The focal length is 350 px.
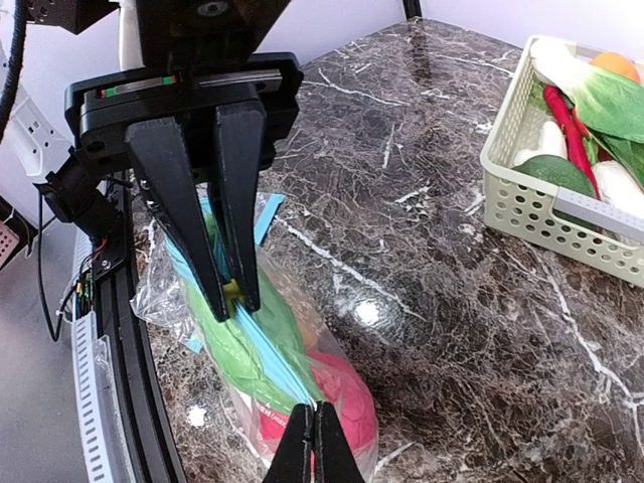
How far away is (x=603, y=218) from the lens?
0.175 m

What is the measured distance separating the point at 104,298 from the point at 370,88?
488mm

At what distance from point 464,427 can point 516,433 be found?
0.040 metres

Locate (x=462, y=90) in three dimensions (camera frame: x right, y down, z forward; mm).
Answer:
(212, -215, 425)

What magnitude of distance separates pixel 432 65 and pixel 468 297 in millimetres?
406

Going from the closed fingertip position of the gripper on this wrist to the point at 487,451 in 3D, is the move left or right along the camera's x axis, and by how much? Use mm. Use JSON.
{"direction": "right", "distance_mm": 121}

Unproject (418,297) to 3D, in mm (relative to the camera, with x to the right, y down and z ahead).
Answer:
(88, 46, 276)

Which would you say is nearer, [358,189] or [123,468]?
[123,468]

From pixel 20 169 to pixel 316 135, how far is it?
23.71 inches

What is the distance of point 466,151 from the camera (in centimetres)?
35.4

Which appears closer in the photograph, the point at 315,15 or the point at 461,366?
the point at 461,366

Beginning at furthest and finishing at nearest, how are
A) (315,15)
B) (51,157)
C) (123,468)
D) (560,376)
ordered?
(315,15)
(51,157)
(123,468)
(560,376)

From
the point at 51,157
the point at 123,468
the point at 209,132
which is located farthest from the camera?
the point at 51,157

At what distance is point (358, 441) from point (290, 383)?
0.182 ft

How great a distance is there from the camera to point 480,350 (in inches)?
9.13

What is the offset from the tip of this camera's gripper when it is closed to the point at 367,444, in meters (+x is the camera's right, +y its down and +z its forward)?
(0.026, 0.044, 0.050)

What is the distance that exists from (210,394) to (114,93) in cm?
25.7

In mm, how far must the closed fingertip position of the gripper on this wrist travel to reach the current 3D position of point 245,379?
45

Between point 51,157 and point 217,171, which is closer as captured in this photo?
point 217,171

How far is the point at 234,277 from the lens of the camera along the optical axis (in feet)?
0.441

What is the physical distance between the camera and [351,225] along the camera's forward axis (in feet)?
1.125

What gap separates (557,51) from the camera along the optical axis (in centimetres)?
28.2

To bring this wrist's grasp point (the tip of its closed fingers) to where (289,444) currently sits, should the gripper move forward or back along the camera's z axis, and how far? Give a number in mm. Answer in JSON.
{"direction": "back", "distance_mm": 24}

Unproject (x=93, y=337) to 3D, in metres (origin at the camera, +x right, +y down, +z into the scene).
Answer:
(-0.271, 0.118, 0.357)

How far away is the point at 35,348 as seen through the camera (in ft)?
1.254

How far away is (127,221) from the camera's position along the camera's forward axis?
47.4cm

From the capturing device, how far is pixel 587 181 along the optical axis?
21.3 cm
